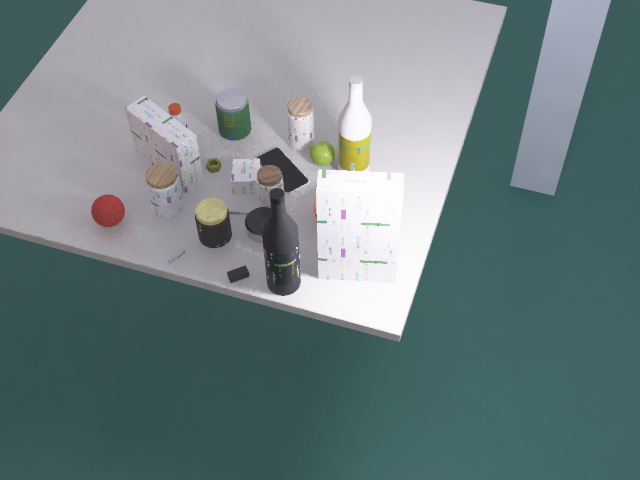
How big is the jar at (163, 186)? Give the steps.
Actual size ≈ 13.1 cm
Edge pixels: (158, 163), (170, 217)
Apparent size = √((170 − 158)² + (217 − 163)²) = 55 px
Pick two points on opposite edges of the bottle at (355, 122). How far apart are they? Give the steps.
Actual size ≈ 7.1 cm
Edge pixels: (339, 122), (370, 123)
Apparent size = √((370 − 339)² + (123 − 122)²) = 31 px
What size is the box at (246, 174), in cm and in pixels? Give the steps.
Actual size ≈ 8.3 cm
Edge pixels: (246, 159), (246, 193)
Apparent size = 193 − 159 = 34 px
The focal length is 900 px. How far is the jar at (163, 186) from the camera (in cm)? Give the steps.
Depth = focal length × actual size ÷ apparent size = 900 × 13.1 ÷ 55 = 214.4 cm
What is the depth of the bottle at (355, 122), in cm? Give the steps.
Depth = focal length × actual size ÷ apparent size = 900 × 7.1 ÷ 31 = 206.1 cm
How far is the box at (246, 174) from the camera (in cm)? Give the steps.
Depth = focal length × actual size ÷ apparent size = 900 × 8.3 ÷ 34 = 219.7 cm
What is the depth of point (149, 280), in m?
3.137
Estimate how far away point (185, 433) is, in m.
2.779
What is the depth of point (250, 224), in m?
2.080
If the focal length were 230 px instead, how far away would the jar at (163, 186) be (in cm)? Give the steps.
Depth = focal length × actual size ÷ apparent size = 230 × 13.1 ÷ 55 = 54.8 cm
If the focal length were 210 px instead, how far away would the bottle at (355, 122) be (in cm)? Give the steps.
Depth = focal length × actual size ÷ apparent size = 210 × 7.1 ÷ 31 = 48.1 cm
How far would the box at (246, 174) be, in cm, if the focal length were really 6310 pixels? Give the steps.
Depth = focal length × actual size ÷ apparent size = 6310 × 8.3 ÷ 34 = 1540.4 cm
